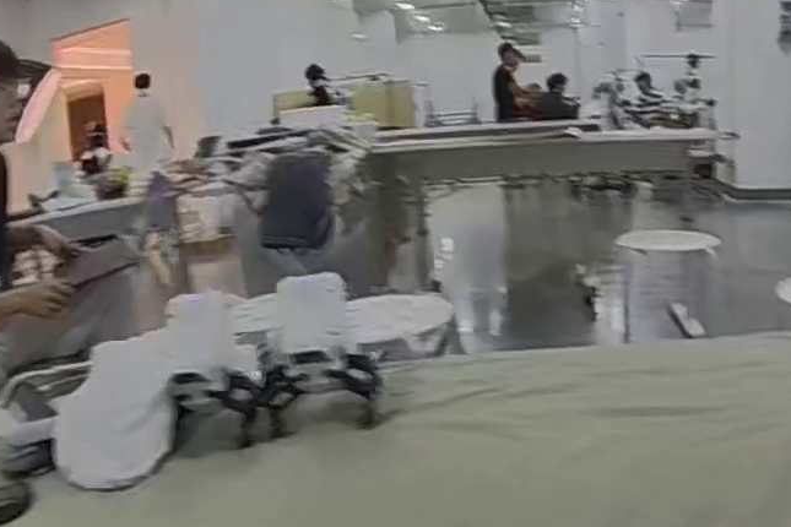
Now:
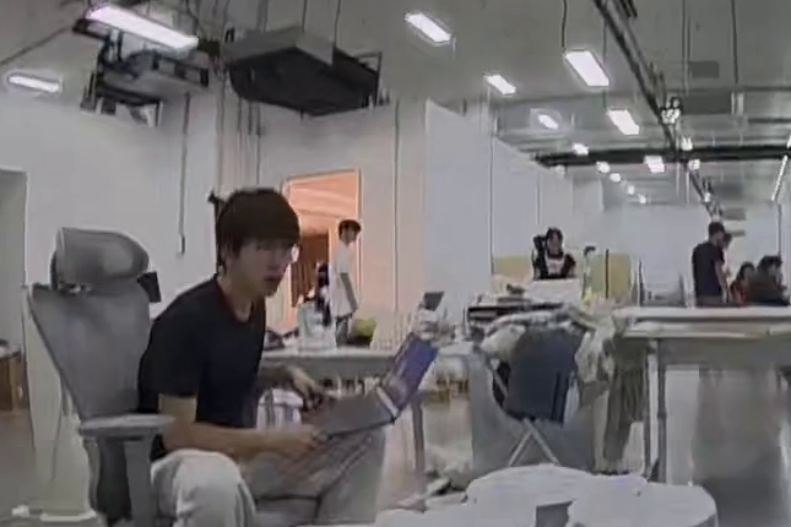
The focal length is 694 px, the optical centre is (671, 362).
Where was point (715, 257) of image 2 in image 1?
[507, 81]
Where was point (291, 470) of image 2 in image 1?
[45, 330]
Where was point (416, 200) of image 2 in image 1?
[188, 44]
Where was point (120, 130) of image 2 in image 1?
out of view
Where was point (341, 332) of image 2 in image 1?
[99, 187]
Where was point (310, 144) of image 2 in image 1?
out of view
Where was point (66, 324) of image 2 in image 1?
out of view
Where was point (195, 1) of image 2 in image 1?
out of view
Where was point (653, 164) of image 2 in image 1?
out of view
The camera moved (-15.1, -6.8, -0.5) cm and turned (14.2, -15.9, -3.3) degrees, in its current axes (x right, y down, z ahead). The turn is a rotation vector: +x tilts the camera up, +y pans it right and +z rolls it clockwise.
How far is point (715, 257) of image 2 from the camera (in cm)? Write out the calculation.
Match in image 1: (507, 81)
Lens distortion: too large to triangulate
Depth by eye ≈ 727.2 cm
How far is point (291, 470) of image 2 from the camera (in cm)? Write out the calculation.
Match in image 1: (45, 330)
Lens distortion: too large to triangulate
Depth by eye ≈ 154.1 cm
